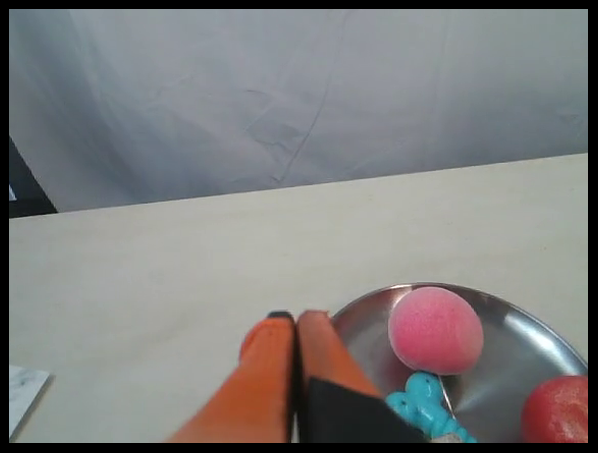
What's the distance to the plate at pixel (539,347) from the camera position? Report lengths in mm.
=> It's about 495 mm away.
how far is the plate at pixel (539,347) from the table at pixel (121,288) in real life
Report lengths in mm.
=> 437 mm
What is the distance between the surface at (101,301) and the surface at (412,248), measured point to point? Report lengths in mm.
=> Roughly 362 mm in a straight line.
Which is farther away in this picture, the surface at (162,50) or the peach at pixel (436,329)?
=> the surface at (162,50)
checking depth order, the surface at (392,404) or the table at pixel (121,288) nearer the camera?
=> It looks like the surface at (392,404) is nearer.
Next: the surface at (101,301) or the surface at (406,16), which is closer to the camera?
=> That would be the surface at (101,301).
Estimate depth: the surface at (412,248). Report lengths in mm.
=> 612 mm from the camera.
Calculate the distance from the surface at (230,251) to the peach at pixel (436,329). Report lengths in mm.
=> 272 mm
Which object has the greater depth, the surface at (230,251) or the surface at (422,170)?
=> The surface at (422,170) is farther.
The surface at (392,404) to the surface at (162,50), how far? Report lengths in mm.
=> Close to 548 mm.
